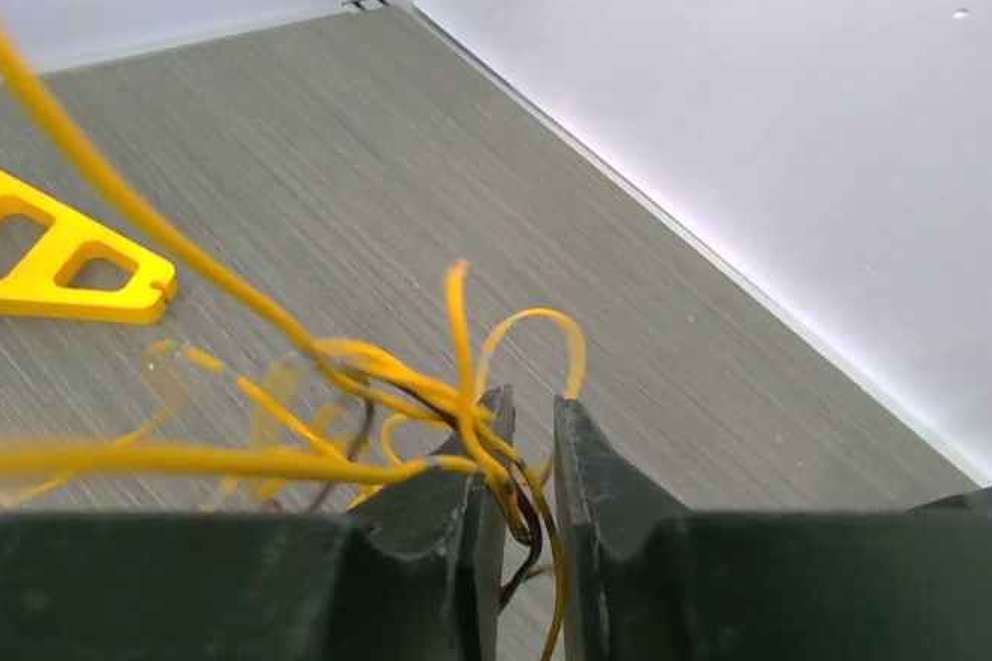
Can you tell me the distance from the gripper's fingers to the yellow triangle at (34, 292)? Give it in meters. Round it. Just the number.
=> 0.33
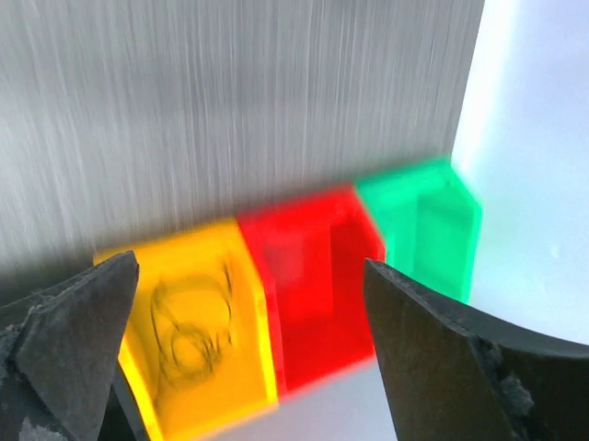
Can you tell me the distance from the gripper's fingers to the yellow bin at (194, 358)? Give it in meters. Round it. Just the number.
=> 0.30
